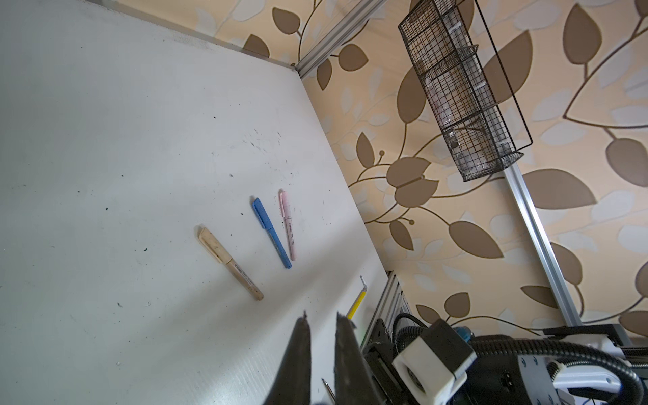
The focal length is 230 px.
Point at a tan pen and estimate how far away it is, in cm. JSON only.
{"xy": [230, 262], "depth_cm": 33.4}
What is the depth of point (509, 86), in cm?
50.6
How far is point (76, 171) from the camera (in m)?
0.244
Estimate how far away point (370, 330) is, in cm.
57.6
